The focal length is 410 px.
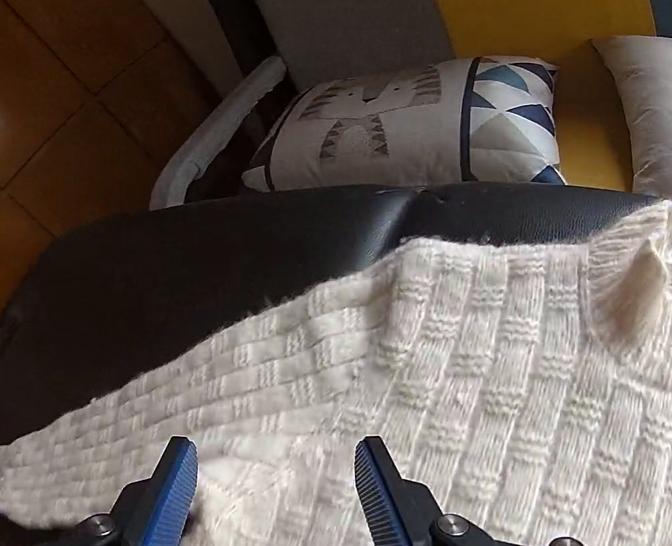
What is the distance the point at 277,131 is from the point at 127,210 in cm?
65.8

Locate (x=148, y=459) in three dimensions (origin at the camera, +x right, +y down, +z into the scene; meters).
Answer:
(-0.115, 0.115, 0.218)

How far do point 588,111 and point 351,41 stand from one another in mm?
461

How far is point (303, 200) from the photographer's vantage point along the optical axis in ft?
1.214

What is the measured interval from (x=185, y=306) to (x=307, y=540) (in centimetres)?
24.7

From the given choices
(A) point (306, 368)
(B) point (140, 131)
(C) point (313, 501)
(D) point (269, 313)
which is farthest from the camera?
(B) point (140, 131)

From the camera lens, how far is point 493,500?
138 millimetres

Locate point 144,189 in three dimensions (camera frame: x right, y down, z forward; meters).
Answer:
(-0.570, -0.273, 1.147)

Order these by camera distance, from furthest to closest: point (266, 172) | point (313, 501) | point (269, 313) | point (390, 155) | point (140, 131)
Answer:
point (140, 131) > point (266, 172) > point (390, 155) > point (269, 313) > point (313, 501)

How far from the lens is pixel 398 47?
0.702 meters

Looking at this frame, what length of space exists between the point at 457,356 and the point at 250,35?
94.4 centimetres

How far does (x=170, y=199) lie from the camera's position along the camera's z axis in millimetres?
625

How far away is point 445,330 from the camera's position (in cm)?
19.7

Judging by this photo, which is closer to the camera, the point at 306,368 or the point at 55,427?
the point at 306,368

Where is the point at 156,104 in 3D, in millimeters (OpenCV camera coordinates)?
(-548, -563, 1162)

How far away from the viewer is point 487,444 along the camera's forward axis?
0.155 metres

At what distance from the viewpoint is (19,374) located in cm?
44.5

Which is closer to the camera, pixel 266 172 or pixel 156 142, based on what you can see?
pixel 266 172

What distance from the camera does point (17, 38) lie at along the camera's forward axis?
74.7cm

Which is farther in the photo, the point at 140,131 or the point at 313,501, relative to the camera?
the point at 140,131

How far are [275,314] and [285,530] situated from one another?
13.0 cm

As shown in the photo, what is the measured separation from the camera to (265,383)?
22.1 cm

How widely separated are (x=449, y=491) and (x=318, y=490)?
0.060 metres
